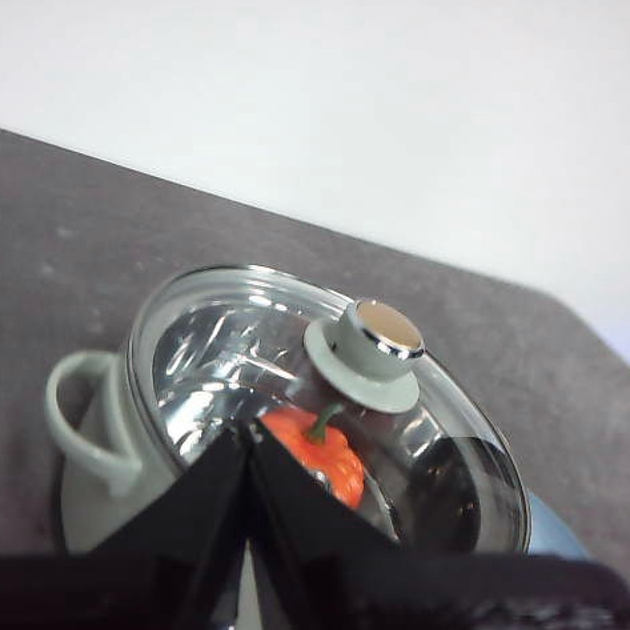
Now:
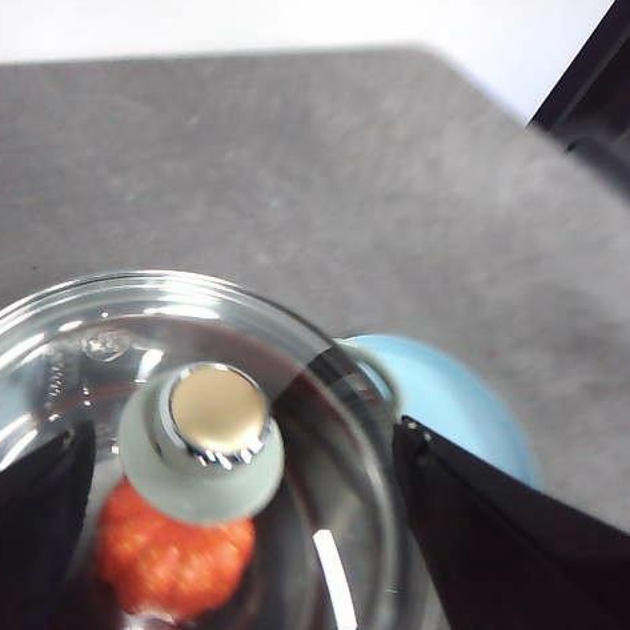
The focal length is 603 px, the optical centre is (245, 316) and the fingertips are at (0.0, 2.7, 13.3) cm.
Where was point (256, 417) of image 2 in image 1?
[410, 343]
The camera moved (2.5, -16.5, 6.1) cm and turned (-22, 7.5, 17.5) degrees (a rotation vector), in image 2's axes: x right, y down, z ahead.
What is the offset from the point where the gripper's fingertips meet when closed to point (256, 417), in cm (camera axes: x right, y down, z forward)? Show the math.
Match in image 1: (410, 343)
Lens distortion: small
Corrected for the turn = (410, 343) rotated by (22, -7.5, -17.5) degrees = (301, 66)
Shift in y = 66 - 417 = -351 px
Pixels from centre = 66 - 316 = -250 px
Depth = (focal length * move down - pixels from centre * move ahead) / shift = (603 * (-16.5) - (-250) * 6.1) / (-351) = (-9949.5 - (-1525)) / (-351) = -8424.5 / (-351) = 24.0 cm
Right of the camera = (x - centre x) * depth / focal length = (256 - 245) * 24.0 / 603 = 0.4 cm
Down from the camera = (y - centre y) * depth / focal length = (417 - 316) * 24.0 / 603 = 4.0 cm
From the fingertips = (right, down, depth) - fingertips = (0.4, 4.0, 24.0) - (0.0, 2.7, 13.3) = (0.4, 1.3, 10.7) cm
Would closing now pinch that exact spot? no
